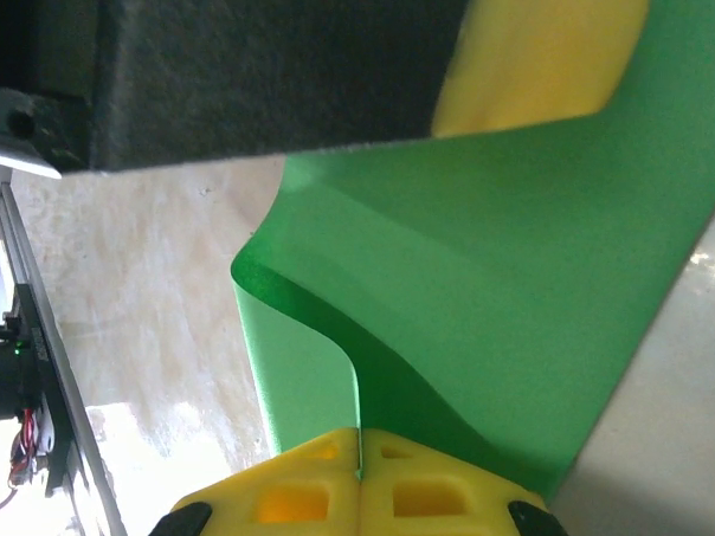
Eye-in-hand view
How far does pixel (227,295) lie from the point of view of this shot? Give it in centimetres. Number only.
16.3

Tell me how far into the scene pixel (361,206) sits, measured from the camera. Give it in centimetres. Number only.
11.7

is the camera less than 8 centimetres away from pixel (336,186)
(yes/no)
no

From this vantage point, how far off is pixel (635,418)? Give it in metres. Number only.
0.072

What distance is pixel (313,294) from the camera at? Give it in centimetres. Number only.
12.7

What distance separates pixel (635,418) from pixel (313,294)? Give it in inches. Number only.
3.1

